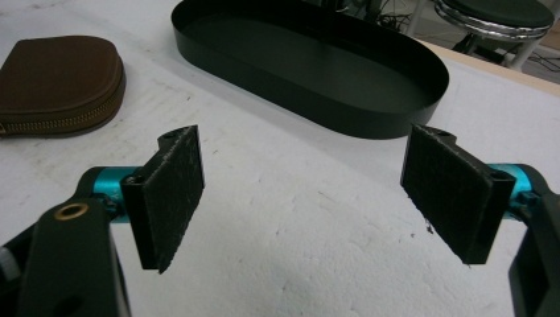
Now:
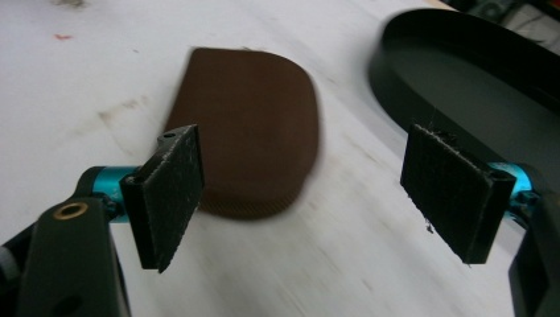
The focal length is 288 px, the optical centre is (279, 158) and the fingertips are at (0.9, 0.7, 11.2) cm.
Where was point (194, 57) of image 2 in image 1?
[16, 48]
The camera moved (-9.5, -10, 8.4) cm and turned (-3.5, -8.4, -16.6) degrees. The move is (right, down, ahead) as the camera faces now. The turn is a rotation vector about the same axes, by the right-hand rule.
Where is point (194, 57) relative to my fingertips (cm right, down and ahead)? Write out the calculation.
In image 1: (16, 48)
Lens distortion: small
Without the rotation = (16, 48) rotated by (3.5, 8.4, 16.6) degrees = (117, -20)
Shift in x = 117 - 194 = -77 px
Pixels from centre = 117 - 279 = -162 px
Depth = (focal length * move right - pixels from centre * move ahead) / shift = (288 * (-9.5) - (-162) * 8.4) / (-77) = (-2736 - (-1360.8)) / (-77) = -1375.2 / (-77) = 17.9 cm
Right of the camera = (x - centre x) * depth / focal length = (194 - 279) * 17.9 / 288 = -5.3 cm
Down from the camera = (y - centre y) * depth / focal length = (57 - 158) * 17.9 / 288 = -6.3 cm
From the fingertips = (right, down, depth) - fingertips = (-5.3, -6.3, 17.9) - (0.9, 0.7, 11.2) = (-6.2, -7.0, 6.7) cm
Between the fingers? no
